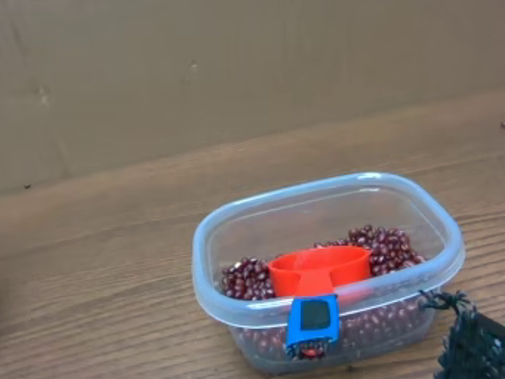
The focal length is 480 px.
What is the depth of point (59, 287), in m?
0.428
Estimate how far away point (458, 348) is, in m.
0.091
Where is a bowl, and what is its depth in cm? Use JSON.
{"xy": [268, 225], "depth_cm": 35.4}
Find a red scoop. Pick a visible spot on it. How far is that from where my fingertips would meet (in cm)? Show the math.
Where the fingertips would meet: pixel (215, 334), depth ≈ 9.5 cm
Red scoop: pixel (311, 271), depth ≈ 27.7 cm
Forward = object depth - fingertip depth = 27.7 - 9.5 = 18.2 cm
Right of the fingertips ≈ 5.5 cm
Down from the fingertips ≈ 3.1 cm
Straight-line distance = √(forward² + right² + down²) = √(18.2² + 5.5² + 3.1²) = 19.3 cm
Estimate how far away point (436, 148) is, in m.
0.515
